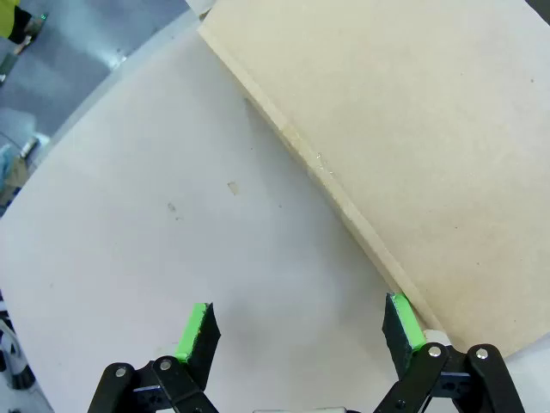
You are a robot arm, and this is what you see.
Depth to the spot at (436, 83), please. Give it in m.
0.107 m
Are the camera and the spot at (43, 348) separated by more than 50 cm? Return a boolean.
false
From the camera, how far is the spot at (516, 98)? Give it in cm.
9.0 cm
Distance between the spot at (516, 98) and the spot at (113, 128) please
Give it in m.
0.340 m
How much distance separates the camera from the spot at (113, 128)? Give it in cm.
29.5 cm
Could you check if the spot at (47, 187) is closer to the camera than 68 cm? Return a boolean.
true
